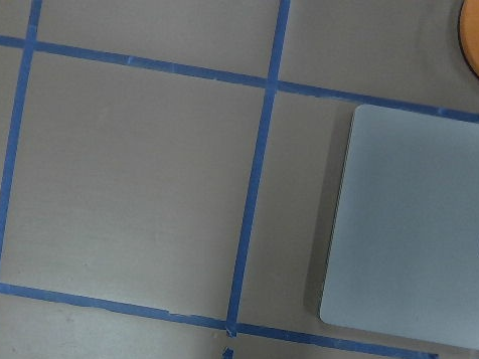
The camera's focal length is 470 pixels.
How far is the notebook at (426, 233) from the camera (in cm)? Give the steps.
Actual size: about 21.5 cm
Opposite edges: (408, 337), (446, 118)
Size in the image = sqrt((446 - 408)^2 + (337 - 118)^2) = 222 px
Depth = focal length * actual size / size in the image = 470 * 21.5 / 222 = 45.5 cm
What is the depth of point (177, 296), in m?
0.463
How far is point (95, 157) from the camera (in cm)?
46.2
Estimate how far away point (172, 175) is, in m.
0.462
